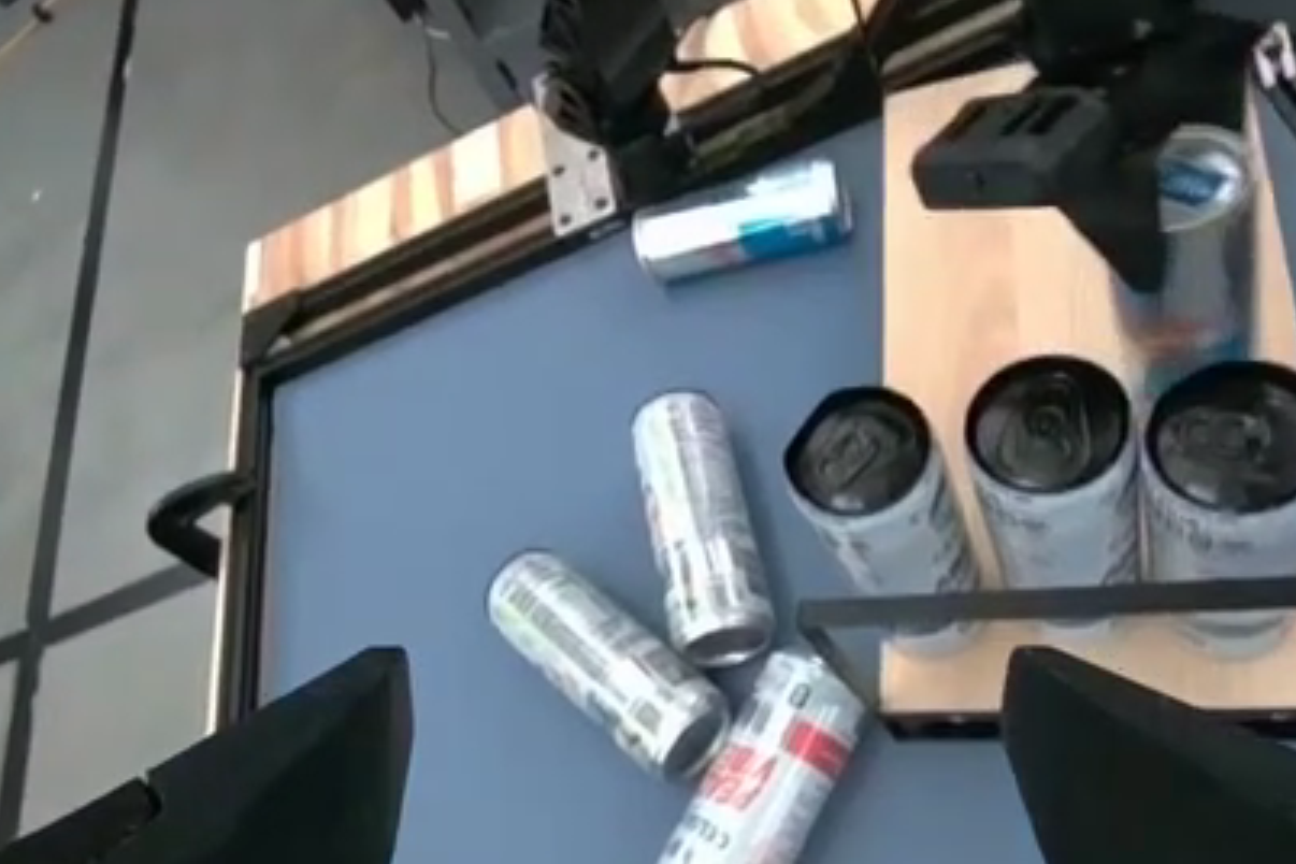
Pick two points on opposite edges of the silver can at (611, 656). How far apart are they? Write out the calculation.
Actual size ≈ 5.6 cm
Edge pixels: (571, 700), (641, 625)
Apparent size = √((641 − 571)² + (700 − 625)²) = 103 px
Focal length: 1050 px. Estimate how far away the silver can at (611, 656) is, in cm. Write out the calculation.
Distance from the camera = focal length × actual size ÷ apparent size = 1050 × 5.6 ÷ 103 = 57.1 cm
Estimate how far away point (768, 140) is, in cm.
73.6
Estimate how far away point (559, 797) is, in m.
0.595
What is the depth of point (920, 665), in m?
0.494
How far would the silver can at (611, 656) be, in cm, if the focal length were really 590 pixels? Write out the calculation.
Distance from the camera = focal length × actual size ÷ apparent size = 590 × 5.6 ÷ 103 = 32.1 cm
